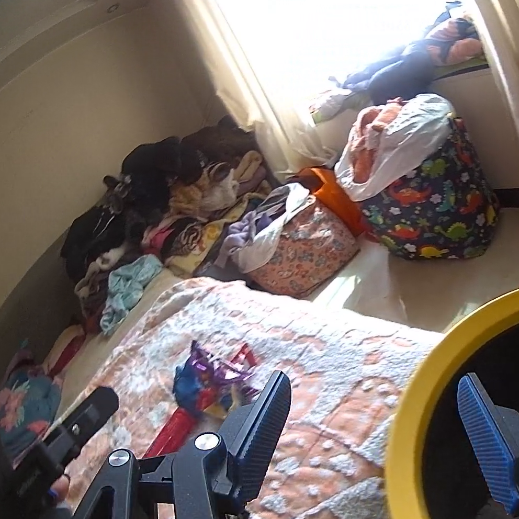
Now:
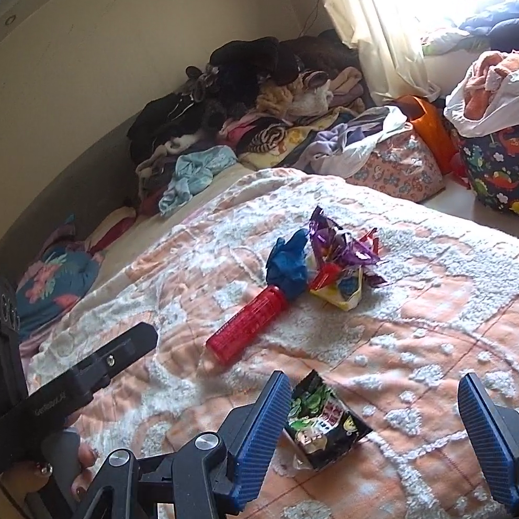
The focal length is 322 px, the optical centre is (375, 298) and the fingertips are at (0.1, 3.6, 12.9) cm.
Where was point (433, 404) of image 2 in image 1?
[293, 488]
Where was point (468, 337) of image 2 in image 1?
[316, 429]
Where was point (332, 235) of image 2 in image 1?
[207, 362]
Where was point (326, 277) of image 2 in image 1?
[205, 399]
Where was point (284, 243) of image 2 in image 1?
[181, 371]
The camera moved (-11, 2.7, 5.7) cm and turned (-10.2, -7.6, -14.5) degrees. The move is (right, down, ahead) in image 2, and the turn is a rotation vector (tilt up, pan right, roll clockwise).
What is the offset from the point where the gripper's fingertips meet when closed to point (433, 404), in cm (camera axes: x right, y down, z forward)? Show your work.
In image 1: (293, 488)
Lens distortion: too large to triangulate
Depth ≈ 21.0 cm
Right of the camera ≈ 4.0 cm
Down from the camera ≈ 7.3 cm
Offset = (right, down, depth) − fingertips = (4.0, 7.3, 21.0) − (0.1, 3.6, 12.9) = (3.9, 3.7, 8.1) cm
Is that point where the fingertips would close? no
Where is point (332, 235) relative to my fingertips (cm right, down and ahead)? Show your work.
In image 1: (207, 362)
Lens distortion: too large to triangulate
Depth ≈ 29.6 cm
Right of the camera ≈ -4.0 cm
Down from the camera ≈ -6.0 cm
Offset = (right, down, depth) − fingertips = (-4.0, -6.0, 29.6) − (0.1, 3.6, 12.9) = (-4.1, -9.6, 16.7) cm
Is that point where the fingertips would close? no
